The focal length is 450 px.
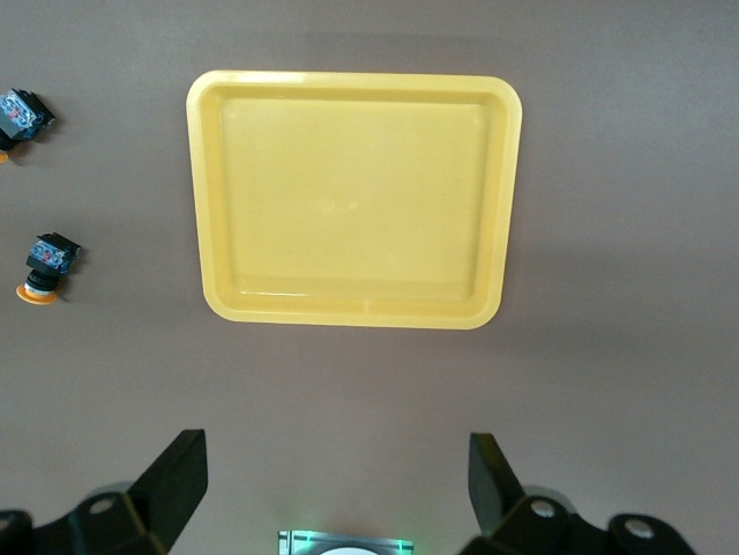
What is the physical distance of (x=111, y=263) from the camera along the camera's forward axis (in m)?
0.53

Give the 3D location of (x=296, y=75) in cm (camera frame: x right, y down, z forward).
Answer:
(-7.6, -20.2, 44.2)

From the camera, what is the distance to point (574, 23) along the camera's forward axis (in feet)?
1.43

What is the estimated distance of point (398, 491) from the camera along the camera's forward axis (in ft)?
2.01

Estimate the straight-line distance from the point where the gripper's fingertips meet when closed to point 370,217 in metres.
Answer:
0.36

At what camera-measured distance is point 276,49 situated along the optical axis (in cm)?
45.1

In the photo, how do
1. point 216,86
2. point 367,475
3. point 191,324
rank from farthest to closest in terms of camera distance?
point 367,475 → point 191,324 → point 216,86

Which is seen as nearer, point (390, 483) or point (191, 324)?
point (191, 324)

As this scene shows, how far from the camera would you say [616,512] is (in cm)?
61.2

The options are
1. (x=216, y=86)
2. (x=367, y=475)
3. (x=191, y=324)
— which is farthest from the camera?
(x=367, y=475)

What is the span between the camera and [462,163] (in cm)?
47.9

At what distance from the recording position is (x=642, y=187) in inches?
18.92

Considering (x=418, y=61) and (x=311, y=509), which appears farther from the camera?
(x=311, y=509)

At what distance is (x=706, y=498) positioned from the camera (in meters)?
0.60

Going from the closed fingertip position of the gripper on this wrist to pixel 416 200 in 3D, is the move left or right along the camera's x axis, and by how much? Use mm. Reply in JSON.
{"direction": "right", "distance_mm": 59}

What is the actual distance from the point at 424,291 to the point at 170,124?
13.19 inches

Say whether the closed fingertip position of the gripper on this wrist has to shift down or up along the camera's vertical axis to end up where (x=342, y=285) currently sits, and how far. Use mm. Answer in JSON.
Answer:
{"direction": "up", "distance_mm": 53}

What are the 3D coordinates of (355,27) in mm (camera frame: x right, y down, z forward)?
(-17, -251, 443)

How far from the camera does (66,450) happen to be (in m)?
0.61

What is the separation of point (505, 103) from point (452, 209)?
12.0 centimetres

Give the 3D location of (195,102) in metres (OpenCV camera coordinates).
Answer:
(-0.177, -0.177, 0.444)

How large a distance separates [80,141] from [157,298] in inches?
7.56

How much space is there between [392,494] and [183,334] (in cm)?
35.2

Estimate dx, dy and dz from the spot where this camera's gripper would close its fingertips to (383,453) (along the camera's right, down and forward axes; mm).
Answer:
(26, 173, 430)

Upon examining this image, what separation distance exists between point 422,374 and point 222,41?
432 mm

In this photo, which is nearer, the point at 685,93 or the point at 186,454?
the point at 186,454

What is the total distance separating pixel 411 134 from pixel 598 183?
20.9cm
